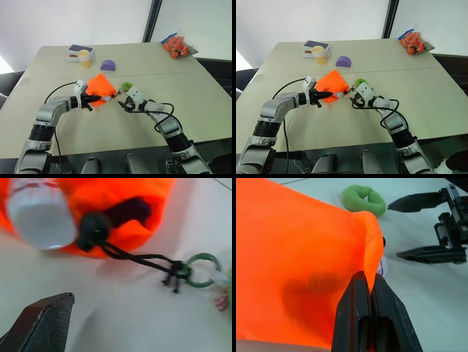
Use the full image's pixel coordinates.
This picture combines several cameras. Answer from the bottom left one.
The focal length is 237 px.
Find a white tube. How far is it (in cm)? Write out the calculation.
Pixel: (40, 207)
Edges: (10, 220), (63, 193)
Apparent size = √((63 − 10)² + (220 − 193)²) = 59 px
True size ≈ 2.9 cm
Distance from the camera = focal length × true size ÷ apparent size = 237 × 2.9 ÷ 59 = 11.6 cm
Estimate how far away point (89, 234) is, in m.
0.121
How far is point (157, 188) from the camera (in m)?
0.139
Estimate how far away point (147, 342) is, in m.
0.123
